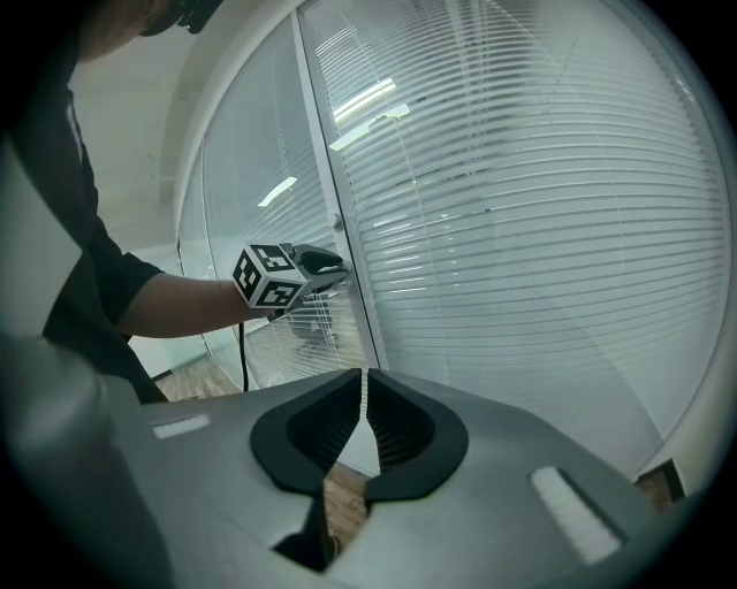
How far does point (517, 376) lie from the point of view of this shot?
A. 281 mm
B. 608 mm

A. 281 mm

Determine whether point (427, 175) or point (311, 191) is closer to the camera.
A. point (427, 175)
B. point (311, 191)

A. point (427, 175)

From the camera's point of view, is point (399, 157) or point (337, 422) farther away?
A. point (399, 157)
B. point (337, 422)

A. point (399, 157)

